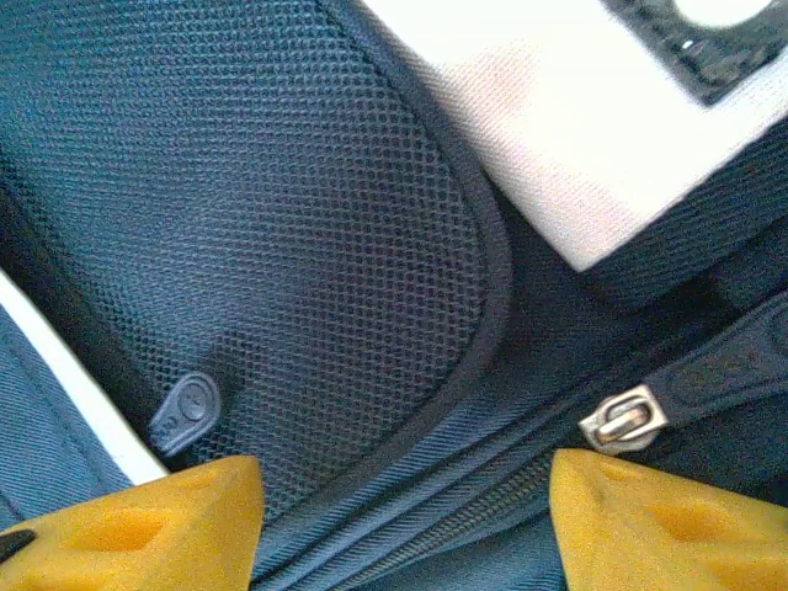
Where's the metal slider at <626, 418> relative to you, gripper frame, all three ways?
Answer: Right 1.6 inches, then up 0.5 inches, then forward 0.1 inches
